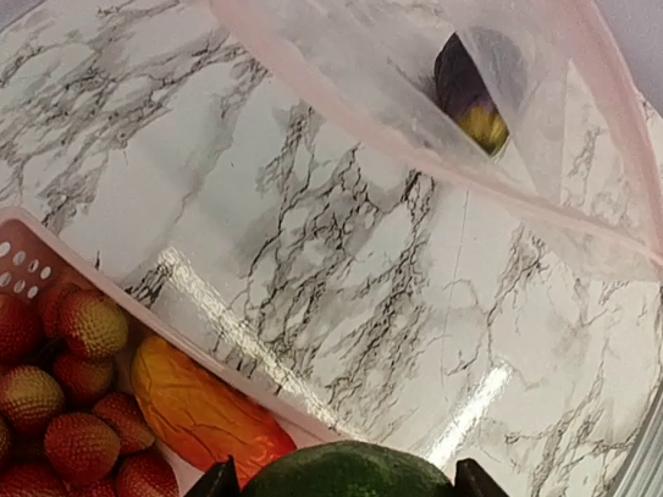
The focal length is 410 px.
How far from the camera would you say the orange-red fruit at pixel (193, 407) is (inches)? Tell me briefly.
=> Roughly 7.3in.
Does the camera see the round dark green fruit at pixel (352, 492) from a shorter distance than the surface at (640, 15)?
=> Yep
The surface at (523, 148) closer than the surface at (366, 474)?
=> Nope
